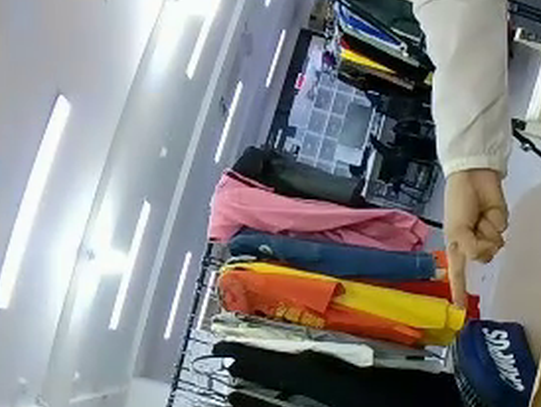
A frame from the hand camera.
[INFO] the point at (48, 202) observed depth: 3.69 m
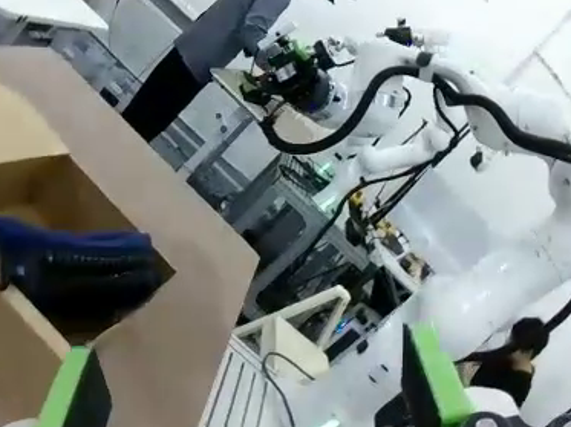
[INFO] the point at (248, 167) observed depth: 3.79 m
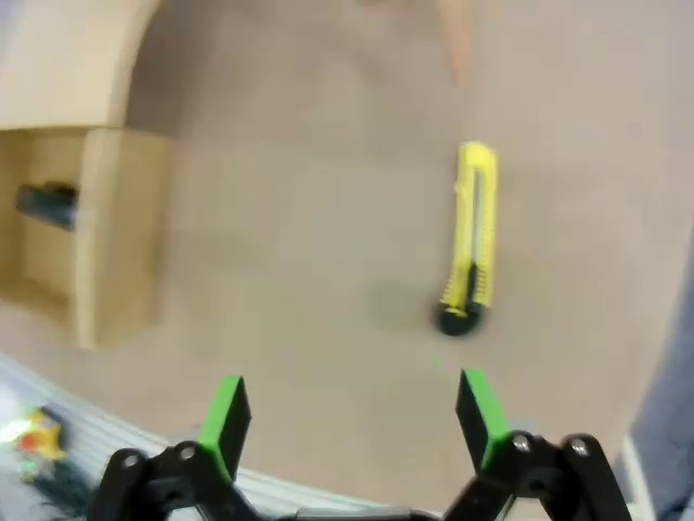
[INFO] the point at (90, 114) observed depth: 0.25 m
